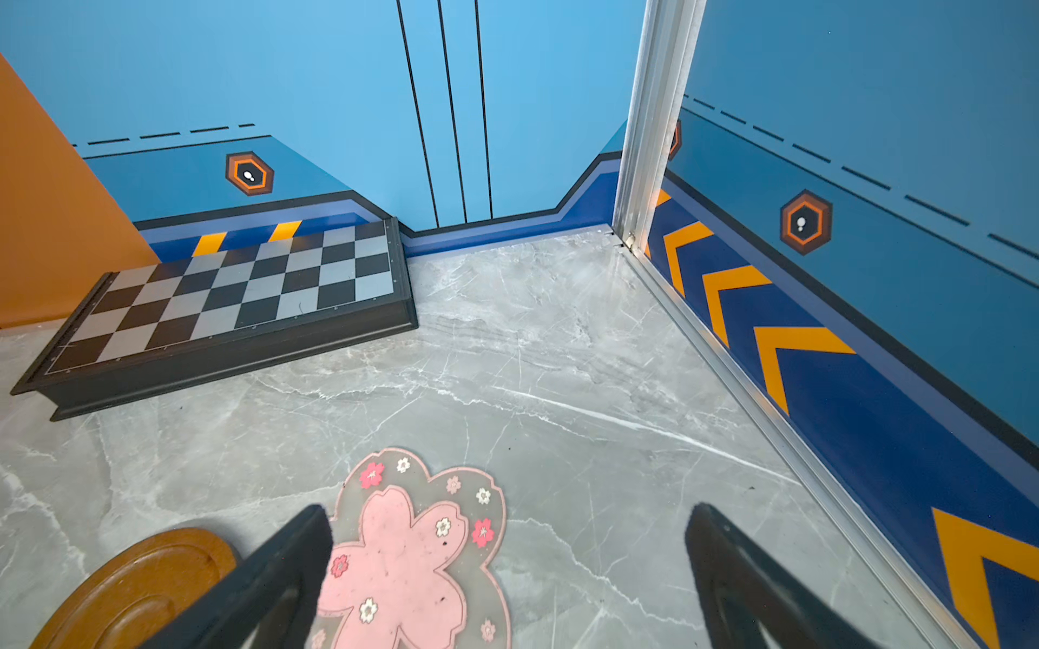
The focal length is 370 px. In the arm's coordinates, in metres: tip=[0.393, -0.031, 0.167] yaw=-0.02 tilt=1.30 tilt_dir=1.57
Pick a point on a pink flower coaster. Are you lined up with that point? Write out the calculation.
Pink flower coaster: pixel (409, 589)
Where the gripper would land if lowered straight down: (517, 638)
Gap right in the image ≈ -0.064 m
Gap up in the image ≈ 0.022 m
Image right, in the arm's axes = (cos(yaw), sin(yaw)) = (cos(-0.02), sin(-0.02)) = (1.000, -0.020)
Image up, in the arm's axes = (-sin(yaw), cos(yaw)) = (0.020, 1.000)
Move = gap right × image right + gap up × image up = -0.064 × (1.000, -0.020) + 0.022 × (0.020, 1.000) = (-0.064, 0.023) m
Target = tip + move = (0.393, -0.031) + (-0.064, 0.023) = (0.329, -0.008) m
Length of the move = √((-0.064)² + 0.023²) = 0.068 m
Lined up (within 0.02 m)? 0.068 ≥ 0.02, so no
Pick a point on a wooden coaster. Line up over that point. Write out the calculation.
Wooden coaster: pixel (142, 589)
Where the gripper would land if lowered straight down: (517, 638)
Gap right in the image ≈ -0.226 m
Gap up in the image ≈ 0.022 m
Image right, in the arm's axes = (cos(yaw), sin(yaw)) = (cos(-0.02), sin(-0.02)) = (1.000, -0.020)
Image up, in the arm's axes = (-sin(yaw), cos(yaw)) = (0.020, 1.000)
Move = gap right × image right + gap up × image up = -0.226 × (1.000, -0.020) + 0.022 × (0.020, 1.000) = (-0.226, 0.027) m
Target = tip + move = (0.393, -0.031) + (-0.226, 0.027) = (0.167, -0.004) m
Length of the move = √((-0.226)² + 0.027²) = 0.228 m
Lined up already (within 0.02 m)? 0.228 ≥ 0.02, so no
